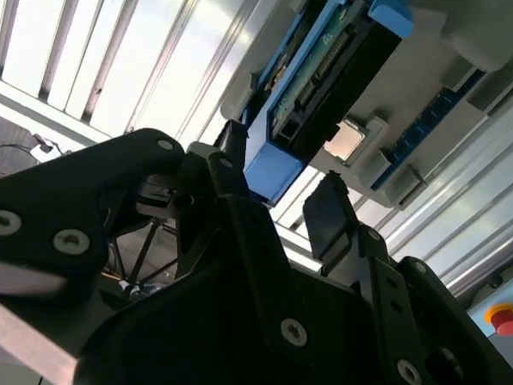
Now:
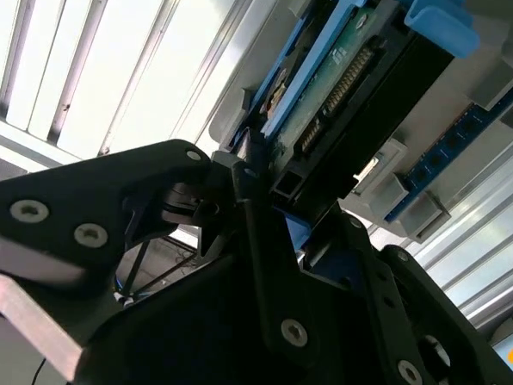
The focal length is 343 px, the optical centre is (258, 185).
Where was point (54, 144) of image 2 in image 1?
[87, 123]
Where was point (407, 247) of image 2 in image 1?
[393, 219]
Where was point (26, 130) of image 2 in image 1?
[63, 110]
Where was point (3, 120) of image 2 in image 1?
[45, 101]
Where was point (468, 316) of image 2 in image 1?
[449, 285]
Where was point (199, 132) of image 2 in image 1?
[213, 111]
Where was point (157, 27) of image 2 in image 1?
[178, 21]
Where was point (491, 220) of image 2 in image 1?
[467, 193]
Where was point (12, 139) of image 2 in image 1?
[50, 118]
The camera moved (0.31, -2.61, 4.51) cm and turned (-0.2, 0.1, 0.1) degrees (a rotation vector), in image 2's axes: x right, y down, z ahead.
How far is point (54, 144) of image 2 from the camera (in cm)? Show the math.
Match in image 1: (87, 123)
Lens distortion: small
With the camera's turn undone = (87, 123) rotated by (0.2, -0.1, -0.1) degrees = (86, 122)
Disparity in x = 86 − 54 = 32 px
Pixels from centre = 86 − 258 = -172 px
Depth = (focal length × move right − pixels from centre × move ahead) / disparity = (343 × 0.31 − (-172) × 4.51) / 32 = (106.33 − (-775.72)) / 32 = 882.05 / 32 = 27.6 cm
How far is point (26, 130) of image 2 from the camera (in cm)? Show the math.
Match in image 1: (63, 110)
Lens distortion: small
With the camera's turn undone = (63, 110) rotated by (0.2, -0.1, -0.1) degrees = (62, 109)
Disparity in x = 62 − 26 = 36 px
Pixels from centre = 62 − 258 = -196 px
Depth = (focal length × move right − pixels from centre × move ahead) / disparity = (343 × 0.31 − (-196) × 4.51) / 36 = (106.33 − (-883.96)) / 36 = 990.29 / 36 = 27.5 cm
